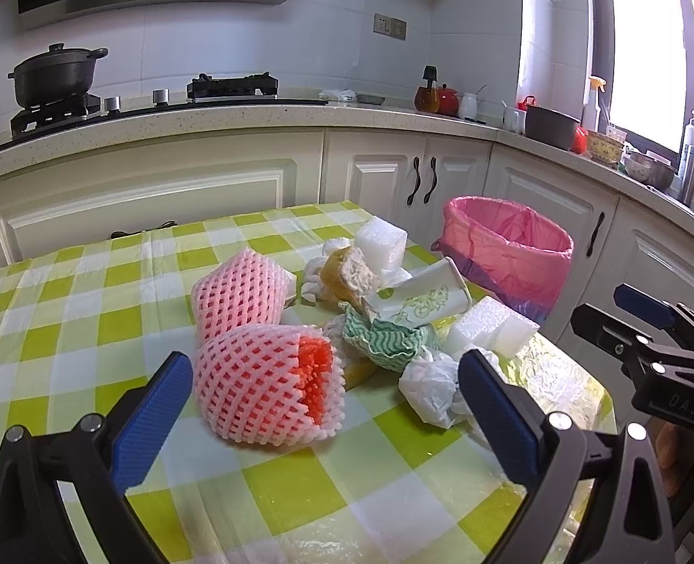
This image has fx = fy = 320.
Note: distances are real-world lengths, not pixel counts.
A straight line from the point at (446,463) to the point at (160,337) would be 11.5 inches long.
Going straight from the point at (87,244) to the point at (408,142) covers 28.4 inches.
From the viewpoint of this photo, the point at (598,192) is 24.9 inches away.
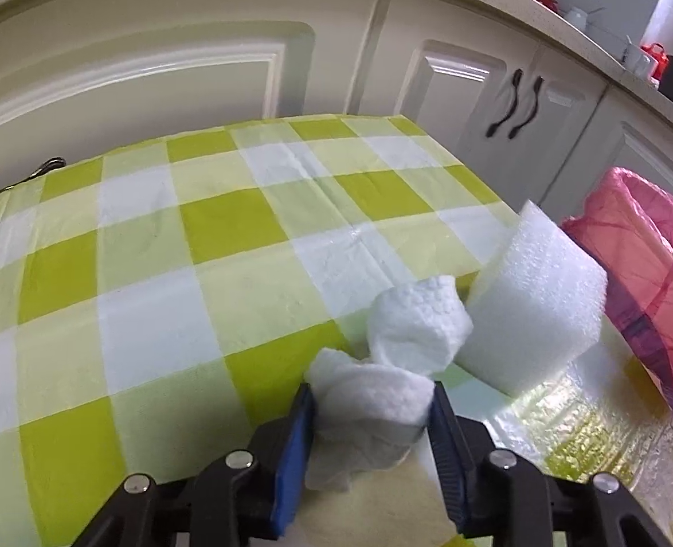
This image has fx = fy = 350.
A straight line from the point at (245,54) to the point at (552,100) would be 20.9 inches long.
Going straight from the point at (550,351) to the point at (515,292) covers 1.2 inches.
From the viewpoint of this photo, the point at (515,292) is 4.7 inches away.
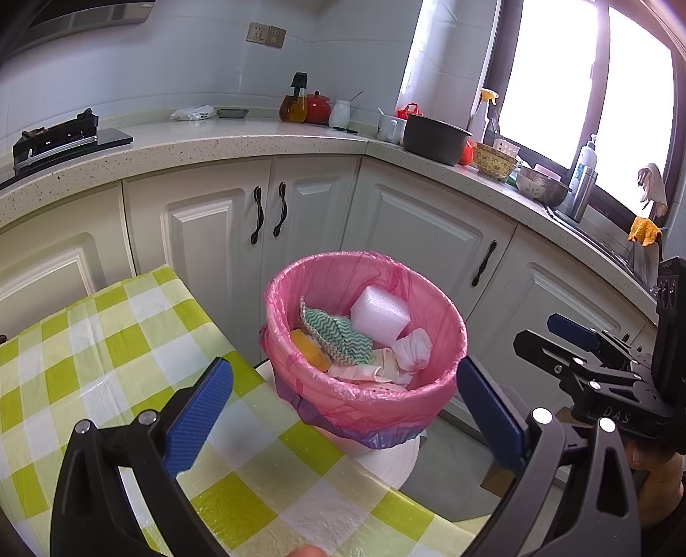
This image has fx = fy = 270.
A straight line from the point at (425,231) to the point at (255,489) would be 25.6 inches long.
Going straight from the point at (180,306) to the point at (206,342) covers 3.1 inches.
From the viewpoint of this photo, the point at (549,248) is 18.8 inches away.
